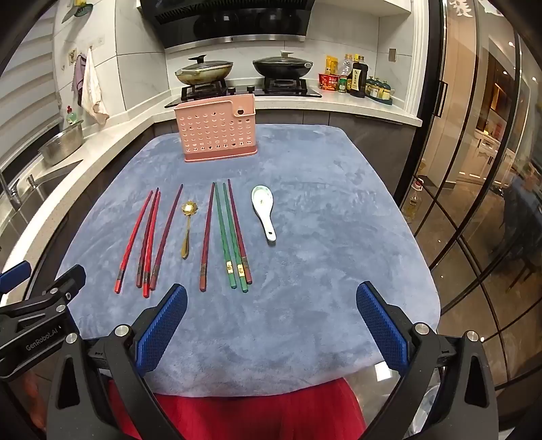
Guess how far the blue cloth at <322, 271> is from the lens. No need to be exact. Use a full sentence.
The blue cloth at <322, 271> appears at a camera distance of 0.27 m.
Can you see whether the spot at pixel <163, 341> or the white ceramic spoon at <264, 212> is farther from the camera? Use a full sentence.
In terms of distance to the camera, between the spot at pixel <163, 341> and the white ceramic spoon at <264, 212> the larger belongs to the white ceramic spoon at <264, 212>.
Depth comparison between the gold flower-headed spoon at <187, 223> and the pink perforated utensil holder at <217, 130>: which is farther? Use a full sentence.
Ranking the gold flower-headed spoon at <187, 223> and the pink perforated utensil holder at <217, 130> by depth, the farther comes out as the pink perforated utensil holder.
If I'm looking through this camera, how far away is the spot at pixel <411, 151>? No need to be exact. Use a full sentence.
The z-distance from the camera to the spot at pixel <411, 151> is 0.93 m.
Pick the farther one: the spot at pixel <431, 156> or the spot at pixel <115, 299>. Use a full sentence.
In terms of distance to the camera, between the spot at pixel <431, 156> and the spot at pixel <115, 299> the larger belongs to the spot at pixel <431, 156>.
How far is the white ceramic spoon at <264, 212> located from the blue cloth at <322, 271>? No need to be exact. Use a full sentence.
The vector from the white ceramic spoon at <264, 212> to the blue cloth at <322, 271> has a length of 0.13 m.
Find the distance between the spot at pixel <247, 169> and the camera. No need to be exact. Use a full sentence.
Measured from the camera, the spot at pixel <247, 169> is 0.45 m away.
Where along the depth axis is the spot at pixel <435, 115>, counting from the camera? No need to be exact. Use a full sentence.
Seen from the camera, the spot at pixel <435, 115> lies at a depth of 0.76 m.
